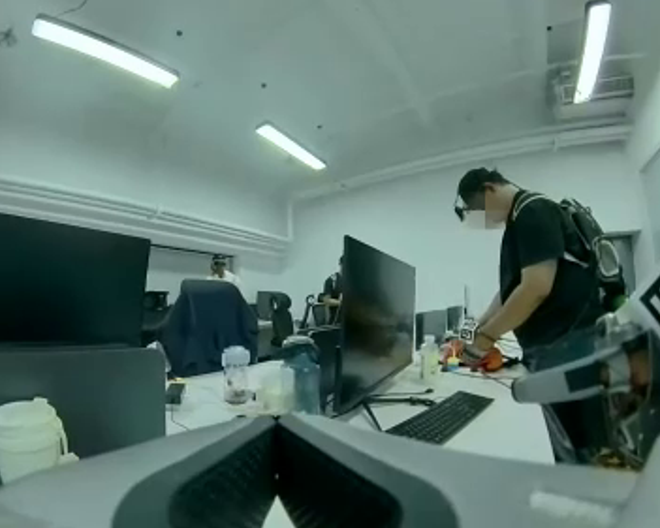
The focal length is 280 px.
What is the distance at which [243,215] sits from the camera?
3879mm

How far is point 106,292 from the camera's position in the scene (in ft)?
1.446

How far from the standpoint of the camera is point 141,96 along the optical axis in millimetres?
2349

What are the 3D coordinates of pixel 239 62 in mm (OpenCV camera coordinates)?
(-797, -2000, 2360)

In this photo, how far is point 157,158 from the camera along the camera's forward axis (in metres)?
2.857

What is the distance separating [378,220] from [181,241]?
2.583 meters

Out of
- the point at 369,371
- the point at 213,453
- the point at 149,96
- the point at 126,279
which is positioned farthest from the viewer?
the point at 149,96

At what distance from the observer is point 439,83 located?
9.352ft

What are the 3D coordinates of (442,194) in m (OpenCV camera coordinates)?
(1.426, -0.863, 3.534)

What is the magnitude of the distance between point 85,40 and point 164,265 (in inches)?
103.51

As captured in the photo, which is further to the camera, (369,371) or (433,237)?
(433,237)

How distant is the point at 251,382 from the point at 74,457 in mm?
801

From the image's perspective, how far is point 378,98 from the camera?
121.69 inches

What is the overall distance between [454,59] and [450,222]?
179.3 centimetres

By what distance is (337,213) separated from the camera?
4.197 m

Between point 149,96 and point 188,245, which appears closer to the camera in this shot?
point 149,96

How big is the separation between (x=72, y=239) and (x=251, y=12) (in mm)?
2570

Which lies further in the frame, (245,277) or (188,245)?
(245,277)

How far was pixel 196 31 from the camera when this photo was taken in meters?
1.905

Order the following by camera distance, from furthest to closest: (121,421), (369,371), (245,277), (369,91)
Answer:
(245,277)
(369,91)
(369,371)
(121,421)

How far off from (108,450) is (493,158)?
4.143 metres

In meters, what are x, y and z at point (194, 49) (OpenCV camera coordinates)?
(-1.158, -2.041, 2.085)

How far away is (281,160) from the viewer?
13.368ft
